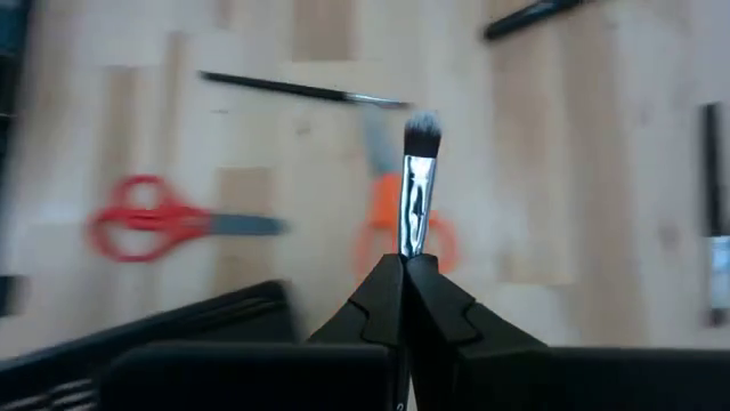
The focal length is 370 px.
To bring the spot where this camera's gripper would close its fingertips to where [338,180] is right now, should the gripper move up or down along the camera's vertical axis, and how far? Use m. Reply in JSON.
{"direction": "up", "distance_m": 0.035}

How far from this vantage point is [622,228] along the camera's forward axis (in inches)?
8.62

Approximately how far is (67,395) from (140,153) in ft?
0.478

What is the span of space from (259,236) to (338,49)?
0.135 m

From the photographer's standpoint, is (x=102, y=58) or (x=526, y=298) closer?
(x=526, y=298)

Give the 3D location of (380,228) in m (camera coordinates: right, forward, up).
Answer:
(0.009, 0.226, -0.014)

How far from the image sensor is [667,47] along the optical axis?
237 millimetres

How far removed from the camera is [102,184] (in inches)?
9.51

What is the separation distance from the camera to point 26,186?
0.244 m

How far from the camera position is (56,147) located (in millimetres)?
248

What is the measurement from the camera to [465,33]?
0.246 metres

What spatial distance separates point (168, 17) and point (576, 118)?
0.285 metres

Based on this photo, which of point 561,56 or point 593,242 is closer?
point 593,242

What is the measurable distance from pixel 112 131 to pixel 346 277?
0.186 m

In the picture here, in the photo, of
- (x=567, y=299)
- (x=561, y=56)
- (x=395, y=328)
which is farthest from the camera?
(x=561, y=56)

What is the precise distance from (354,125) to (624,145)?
169 mm

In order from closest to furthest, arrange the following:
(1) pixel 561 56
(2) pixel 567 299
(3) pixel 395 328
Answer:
(3) pixel 395 328, (2) pixel 567 299, (1) pixel 561 56

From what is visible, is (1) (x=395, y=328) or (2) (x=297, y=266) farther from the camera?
(2) (x=297, y=266)

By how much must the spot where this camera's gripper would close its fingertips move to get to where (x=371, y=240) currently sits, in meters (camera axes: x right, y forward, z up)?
(-0.007, 0.116, -0.002)

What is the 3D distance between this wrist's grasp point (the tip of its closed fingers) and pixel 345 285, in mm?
119

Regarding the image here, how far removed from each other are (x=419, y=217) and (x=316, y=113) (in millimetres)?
162

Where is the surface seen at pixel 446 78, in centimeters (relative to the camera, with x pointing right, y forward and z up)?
(5.3, 24.1, 8.4)

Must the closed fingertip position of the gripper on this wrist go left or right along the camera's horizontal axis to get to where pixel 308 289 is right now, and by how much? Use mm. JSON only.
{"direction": "left", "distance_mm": 45}

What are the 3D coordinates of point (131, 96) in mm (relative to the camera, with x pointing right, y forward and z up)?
(-160, 252, 75)

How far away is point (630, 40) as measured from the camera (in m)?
0.239

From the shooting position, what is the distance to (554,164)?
22.8cm

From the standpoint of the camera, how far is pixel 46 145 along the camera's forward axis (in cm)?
24.8
